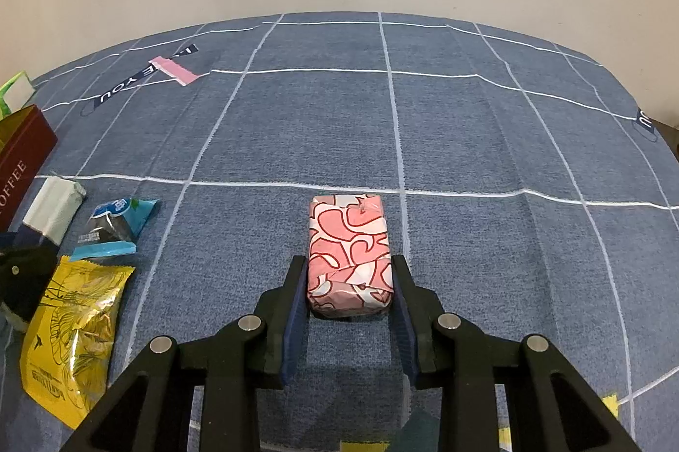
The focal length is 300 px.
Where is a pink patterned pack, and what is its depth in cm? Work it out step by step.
Location: (349, 264)
Edge pixels: (309, 256), (389, 256)
Size in pixels = 389 - 309 = 80 px
Real size ~ 3.0 cm
Distance from the camera = focal length * real size / size in pixels = 300 * 3.0 / 80 = 11.2 cm
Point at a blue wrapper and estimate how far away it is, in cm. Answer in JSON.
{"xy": [117, 222], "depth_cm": 12.1}
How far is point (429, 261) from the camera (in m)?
0.132
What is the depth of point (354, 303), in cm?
10.2
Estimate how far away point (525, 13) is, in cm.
30.7
